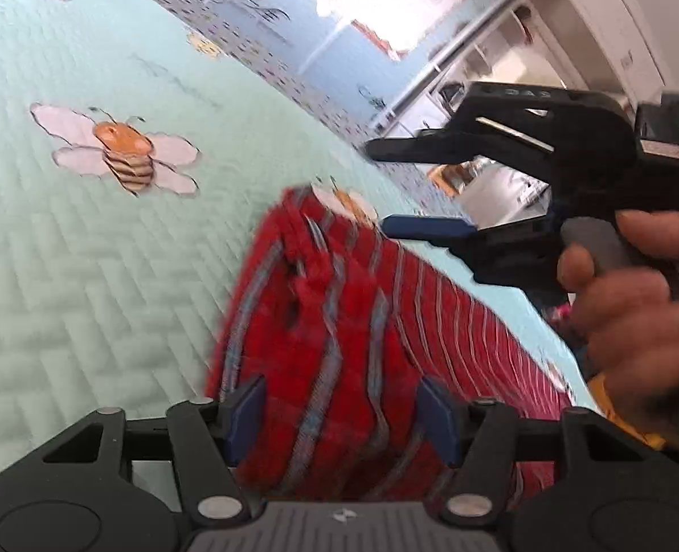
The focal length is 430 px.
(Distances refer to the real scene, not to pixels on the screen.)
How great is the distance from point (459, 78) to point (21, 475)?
8.823 ft

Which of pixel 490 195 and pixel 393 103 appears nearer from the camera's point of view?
pixel 393 103

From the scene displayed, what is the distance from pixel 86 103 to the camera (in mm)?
250

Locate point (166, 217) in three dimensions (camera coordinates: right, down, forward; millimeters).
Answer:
(-101, -34, 233)

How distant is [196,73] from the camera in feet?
1.62

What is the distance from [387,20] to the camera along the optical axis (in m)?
1.96

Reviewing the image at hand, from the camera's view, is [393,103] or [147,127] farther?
[393,103]

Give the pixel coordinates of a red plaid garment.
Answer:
(351, 305)

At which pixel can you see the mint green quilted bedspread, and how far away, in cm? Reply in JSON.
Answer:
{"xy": [9, 248], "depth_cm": 13.3}

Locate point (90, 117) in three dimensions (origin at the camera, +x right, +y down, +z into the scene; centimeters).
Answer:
(-17.1, -11.0, 24.2)

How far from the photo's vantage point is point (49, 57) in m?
0.25

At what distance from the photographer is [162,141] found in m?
0.30

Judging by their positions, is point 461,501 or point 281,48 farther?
point 281,48

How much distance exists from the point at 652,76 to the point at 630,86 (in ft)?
0.79

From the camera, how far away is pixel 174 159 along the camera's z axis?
28.9 centimetres

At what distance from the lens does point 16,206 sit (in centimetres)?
14.8

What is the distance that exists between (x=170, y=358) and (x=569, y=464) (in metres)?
0.15

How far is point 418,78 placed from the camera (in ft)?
7.06

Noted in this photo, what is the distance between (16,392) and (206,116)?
36.9cm
